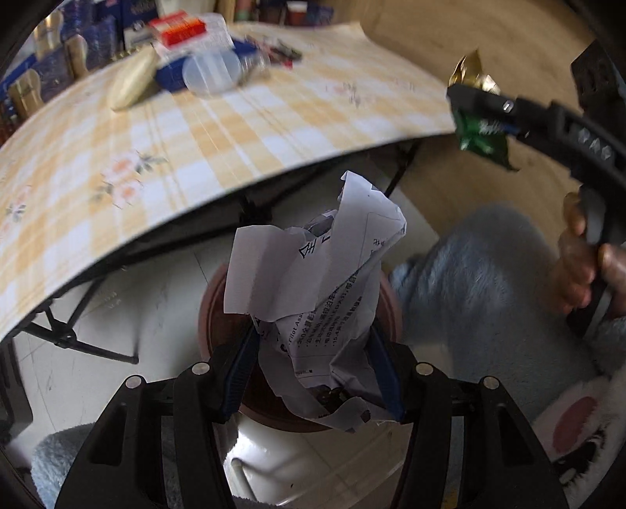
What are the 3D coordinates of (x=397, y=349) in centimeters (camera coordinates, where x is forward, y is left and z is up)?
(8.7, -3.4, -3.5)

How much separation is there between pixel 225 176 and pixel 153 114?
0.469 ft

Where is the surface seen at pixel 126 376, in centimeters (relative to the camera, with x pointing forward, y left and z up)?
(44.3, 49.2, -30.9)

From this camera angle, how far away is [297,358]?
96 mm

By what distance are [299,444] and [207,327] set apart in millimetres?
465

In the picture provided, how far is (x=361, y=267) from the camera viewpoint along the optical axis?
0.09 meters

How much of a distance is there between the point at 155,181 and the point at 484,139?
0.23 m

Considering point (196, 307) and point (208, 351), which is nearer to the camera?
point (208, 351)

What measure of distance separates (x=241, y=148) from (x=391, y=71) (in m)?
0.43

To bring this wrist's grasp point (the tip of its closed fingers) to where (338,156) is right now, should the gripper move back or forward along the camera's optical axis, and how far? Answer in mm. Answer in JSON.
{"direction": "forward", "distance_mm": 63}

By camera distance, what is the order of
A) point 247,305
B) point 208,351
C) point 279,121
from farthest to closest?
point 208,351, point 279,121, point 247,305

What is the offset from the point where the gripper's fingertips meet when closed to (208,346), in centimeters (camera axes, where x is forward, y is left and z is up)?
(11.6, 11.8, -6.4)

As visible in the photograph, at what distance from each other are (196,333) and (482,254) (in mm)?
617

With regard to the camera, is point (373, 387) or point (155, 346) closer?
point (373, 387)

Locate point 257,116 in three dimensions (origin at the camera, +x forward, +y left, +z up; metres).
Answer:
(0.197, 0.051, 0.138)

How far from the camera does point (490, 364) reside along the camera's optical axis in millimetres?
164

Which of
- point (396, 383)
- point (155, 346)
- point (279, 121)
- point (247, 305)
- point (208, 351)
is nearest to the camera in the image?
point (396, 383)

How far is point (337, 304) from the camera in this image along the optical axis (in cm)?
9.2

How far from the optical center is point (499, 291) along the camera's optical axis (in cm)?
18.9

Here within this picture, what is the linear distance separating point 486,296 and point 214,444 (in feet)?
0.86

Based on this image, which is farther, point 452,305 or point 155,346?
point 155,346

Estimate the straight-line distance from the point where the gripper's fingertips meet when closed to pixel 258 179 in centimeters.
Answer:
10.5

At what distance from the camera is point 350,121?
0.730 feet

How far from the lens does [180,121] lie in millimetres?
178

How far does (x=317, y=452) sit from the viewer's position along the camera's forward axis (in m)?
0.48

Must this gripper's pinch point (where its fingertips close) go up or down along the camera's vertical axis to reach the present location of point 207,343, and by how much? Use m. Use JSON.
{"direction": "down", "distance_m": 0.060}

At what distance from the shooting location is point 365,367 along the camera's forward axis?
0.10m
